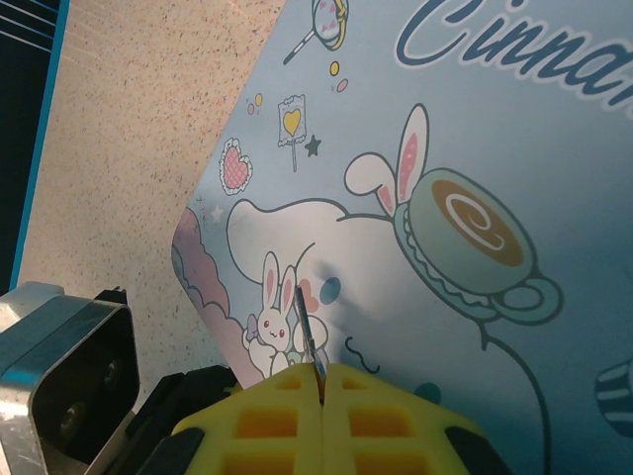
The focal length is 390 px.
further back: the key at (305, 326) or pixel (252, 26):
pixel (252, 26)
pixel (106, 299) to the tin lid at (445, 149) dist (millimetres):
110
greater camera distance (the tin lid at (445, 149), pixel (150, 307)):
pixel (150, 307)
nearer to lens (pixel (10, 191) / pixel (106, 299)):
pixel (106, 299)
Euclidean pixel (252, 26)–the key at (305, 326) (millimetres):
225
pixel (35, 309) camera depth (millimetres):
116
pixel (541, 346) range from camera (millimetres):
69
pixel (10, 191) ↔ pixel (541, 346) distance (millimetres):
716
